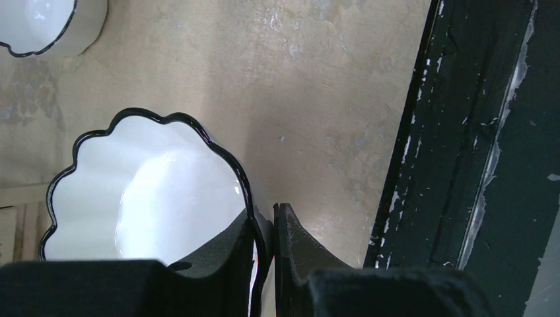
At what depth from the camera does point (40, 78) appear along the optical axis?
341mm

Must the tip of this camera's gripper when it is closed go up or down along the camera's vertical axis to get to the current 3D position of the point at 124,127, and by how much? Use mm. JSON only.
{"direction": "up", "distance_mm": 42}

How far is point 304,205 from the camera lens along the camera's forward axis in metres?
0.262

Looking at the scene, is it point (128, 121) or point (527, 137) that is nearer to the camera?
point (128, 121)

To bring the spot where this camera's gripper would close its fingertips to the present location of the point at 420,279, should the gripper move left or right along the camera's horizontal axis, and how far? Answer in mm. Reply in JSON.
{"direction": "right", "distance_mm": 23}

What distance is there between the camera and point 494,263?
21.6 centimetres

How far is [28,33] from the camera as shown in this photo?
0.312 meters

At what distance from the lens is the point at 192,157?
0.539 ft

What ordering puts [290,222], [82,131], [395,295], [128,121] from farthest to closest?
1. [82,131]
2. [128,121]
3. [290,222]
4. [395,295]

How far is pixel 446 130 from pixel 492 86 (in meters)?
0.044

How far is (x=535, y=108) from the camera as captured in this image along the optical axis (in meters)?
0.204

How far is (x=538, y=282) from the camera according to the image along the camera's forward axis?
0.690 feet

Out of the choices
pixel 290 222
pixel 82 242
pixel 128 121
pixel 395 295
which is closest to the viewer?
pixel 395 295

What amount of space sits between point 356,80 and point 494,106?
0.348 feet

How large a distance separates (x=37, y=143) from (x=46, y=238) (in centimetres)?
26.4

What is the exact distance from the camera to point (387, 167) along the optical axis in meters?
0.241

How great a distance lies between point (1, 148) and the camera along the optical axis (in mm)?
365

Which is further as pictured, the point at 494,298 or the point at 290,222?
the point at 494,298

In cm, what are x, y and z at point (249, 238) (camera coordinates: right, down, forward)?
(-1.3, 3.0, 11.1)

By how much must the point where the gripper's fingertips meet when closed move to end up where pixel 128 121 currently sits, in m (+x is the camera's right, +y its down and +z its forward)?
(-0.072, -0.045, -0.005)

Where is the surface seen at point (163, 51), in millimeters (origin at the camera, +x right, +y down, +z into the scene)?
(-126, -114, 293)

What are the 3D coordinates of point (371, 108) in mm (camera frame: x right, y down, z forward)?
(74, -45, 242)

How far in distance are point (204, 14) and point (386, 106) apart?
0.644ft

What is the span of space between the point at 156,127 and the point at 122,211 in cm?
7.0

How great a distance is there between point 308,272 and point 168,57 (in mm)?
290

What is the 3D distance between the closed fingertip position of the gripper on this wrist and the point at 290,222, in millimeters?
37

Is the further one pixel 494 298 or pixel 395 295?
pixel 494 298
